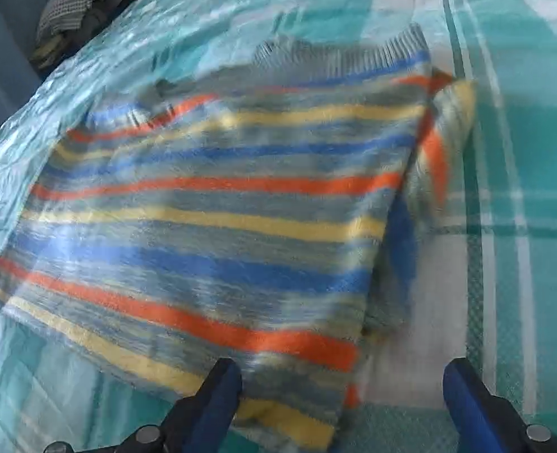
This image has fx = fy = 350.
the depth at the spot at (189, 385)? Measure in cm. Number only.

13.3

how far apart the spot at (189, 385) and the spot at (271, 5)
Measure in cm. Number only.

50.5

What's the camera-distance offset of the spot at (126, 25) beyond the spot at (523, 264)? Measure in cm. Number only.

94.7

